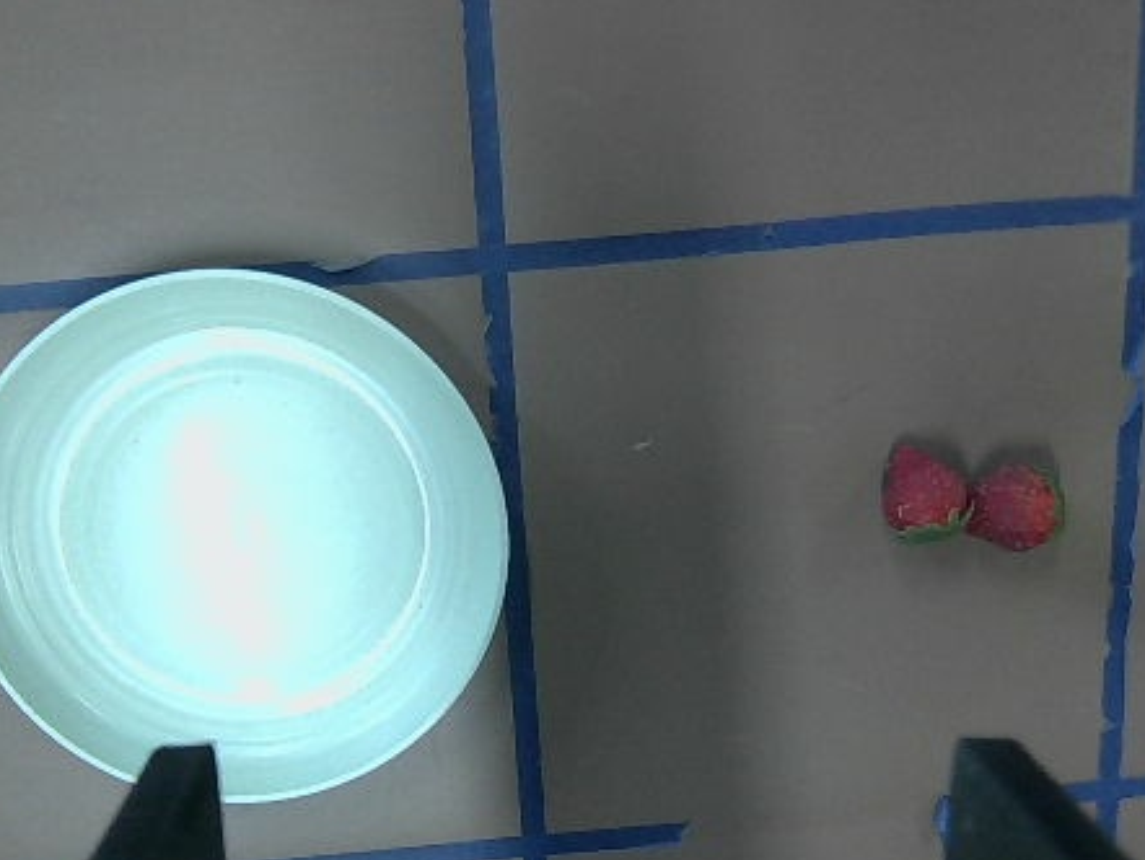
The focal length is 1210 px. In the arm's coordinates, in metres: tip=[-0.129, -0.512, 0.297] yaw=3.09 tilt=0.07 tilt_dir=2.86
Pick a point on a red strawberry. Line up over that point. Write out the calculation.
Red strawberry: at (926, 496)
Spot straight below the gripper: (493, 410)
Offset right in the picture ≈ 0.156 m
Offset up in the picture ≈ -0.031 m
Picture right, in the arm's axes = (cos(yaw), sin(yaw)) = (cos(3.09), sin(3.09)) = (-0.999, 0.052)
Picture up, in the arm's axes = (-sin(yaw), cos(yaw)) = (-0.052, -0.999)
Move = offset right × picture right + offset up × picture up = 0.156 × (-0.999, 0.052) + (-0.031) × (-0.052, -0.999) = (-0.154, 0.039) m
New position = tip + move = (-0.129, -0.512) + (-0.154, 0.039) = (-0.283, -0.473) m
Distance to move = √((-0.154)² + 0.039²) = 0.159 m
Lined up before moving (within 0.02 m)? 0.159 ≥ 0.02, so no
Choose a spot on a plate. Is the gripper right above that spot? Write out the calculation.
Plate: at (229, 524)
Spot straight below the gripper: (493, 410)
Offset right in the picture ≈ -0.098 m
Offset up in the picture ≈ -0.040 m
Picture right, in the arm's axes = (cos(yaw), sin(yaw)) = (cos(3.09), sin(3.09)) = (-0.999, 0.052)
Picture up, in the arm's axes = (-sin(yaw), cos(yaw)) = (-0.052, -0.999)
Move = offset right × picture right + offset up × picture up = -0.098 × (-0.999, 0.052) + (-0.040) × (-0.052, -0.999) = (0.100, 0.035) m
New position = tip + move = (-0.129, -0.512) + (0.100, 0.035) = (-0.029, -0.477) m
Distance to move = √(0.100² + 0.035²) = 0.106 m
Lined up (within 0.02 m)? 0.106 ≥ 0.02, so no
